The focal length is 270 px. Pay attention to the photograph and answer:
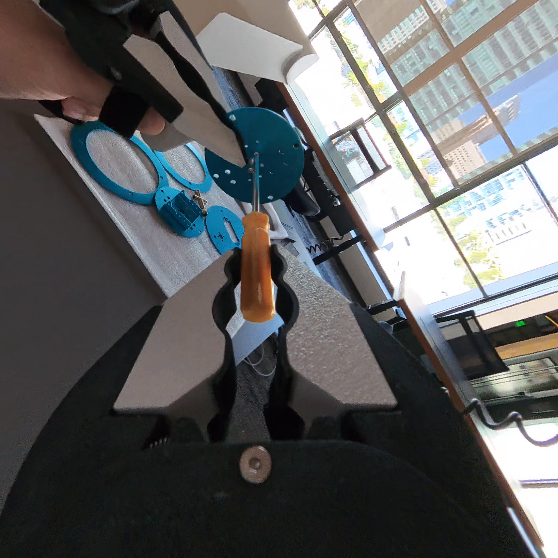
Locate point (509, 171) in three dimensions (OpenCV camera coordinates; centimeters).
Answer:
(227.0, -107.4, 288.6)

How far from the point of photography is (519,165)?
2.841 meters

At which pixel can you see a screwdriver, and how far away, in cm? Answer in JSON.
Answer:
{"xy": [256, 265], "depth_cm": 13.6}

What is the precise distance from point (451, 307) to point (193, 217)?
3.704m

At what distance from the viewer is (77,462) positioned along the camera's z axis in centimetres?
5.2

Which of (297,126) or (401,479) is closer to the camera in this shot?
(401,479)

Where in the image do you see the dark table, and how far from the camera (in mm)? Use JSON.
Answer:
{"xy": [4, 229], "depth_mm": 197}

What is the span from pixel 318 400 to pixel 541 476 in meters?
4.986

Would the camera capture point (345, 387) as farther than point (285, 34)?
No

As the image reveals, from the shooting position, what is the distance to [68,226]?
0.238 metres

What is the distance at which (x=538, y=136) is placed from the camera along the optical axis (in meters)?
2.740

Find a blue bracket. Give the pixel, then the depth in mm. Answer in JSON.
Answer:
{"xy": [179, 211], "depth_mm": 350}

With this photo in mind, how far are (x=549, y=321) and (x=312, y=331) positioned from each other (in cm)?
393.6

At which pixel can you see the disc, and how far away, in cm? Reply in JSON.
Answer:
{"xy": [269, 173], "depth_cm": 22.4}

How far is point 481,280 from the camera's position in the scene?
3.214m

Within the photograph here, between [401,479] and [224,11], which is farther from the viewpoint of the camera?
[224,11]

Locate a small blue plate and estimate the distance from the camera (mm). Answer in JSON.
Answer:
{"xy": [223, 229], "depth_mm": 442}

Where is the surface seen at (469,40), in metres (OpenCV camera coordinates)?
(1.827, -2.318, 2.755)

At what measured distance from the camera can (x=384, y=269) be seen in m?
3.580

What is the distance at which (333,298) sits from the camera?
0.099 m

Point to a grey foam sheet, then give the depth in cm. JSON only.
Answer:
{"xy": [152, 251], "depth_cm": 30.4}

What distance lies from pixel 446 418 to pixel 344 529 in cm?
3.5

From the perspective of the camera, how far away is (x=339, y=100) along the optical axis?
3.319 m
